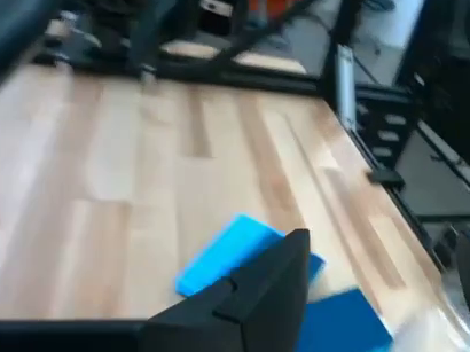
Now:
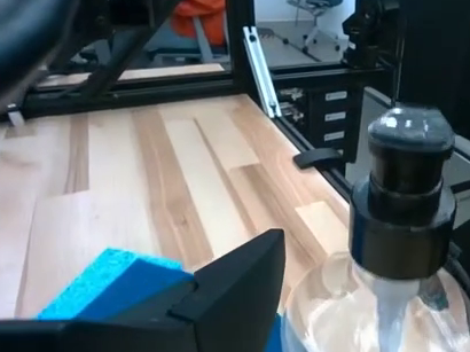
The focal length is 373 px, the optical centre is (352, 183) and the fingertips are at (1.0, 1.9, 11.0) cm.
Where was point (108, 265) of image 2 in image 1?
[245, 228]
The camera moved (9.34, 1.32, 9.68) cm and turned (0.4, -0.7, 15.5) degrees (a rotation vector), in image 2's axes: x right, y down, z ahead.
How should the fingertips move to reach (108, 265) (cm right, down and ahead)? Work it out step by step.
Same point in image 1: (245, 228)
Lens distortion: small
Corrected for the turn = (245, 228) rotated by (-0.4, 0.7, -15.5) degrees = (266, 257)
Shift in x = 266 − 108 = 158 px
Pixels from centre = 266 − 352 = -86 px
Depth = (focal length × move right − pixels from centre × move ahead) / shift = (373 × 9.34 − (-86) × 9.68) / 158 = (3483.82 − (-832.48)) / 158 = 4316.3 / 158 = 27.3 cm
Right of the camera ≈ -18.1 cm
Down from the camera ≈ 6.1 cm
Offset = (right, down, depth) − fingertips = (-18.1, 6.1, 27.3) − (1.0, 1.9, 11.0) = (-19.1, 4.2, 16.3) cm
Between the fingers? no
